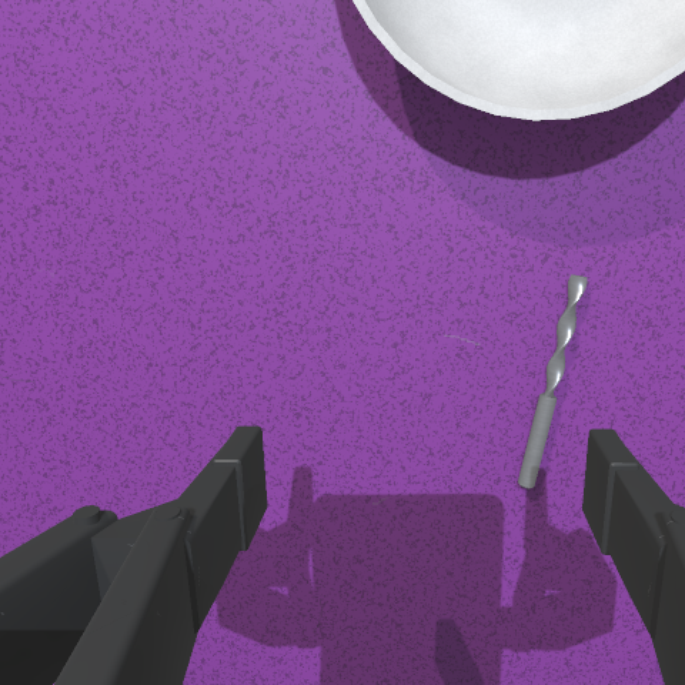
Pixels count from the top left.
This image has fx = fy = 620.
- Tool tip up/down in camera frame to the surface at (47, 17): up
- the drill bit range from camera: 9.1 inches
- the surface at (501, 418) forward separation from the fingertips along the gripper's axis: 3.1 inches
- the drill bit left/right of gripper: right
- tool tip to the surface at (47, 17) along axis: 3.5 inches
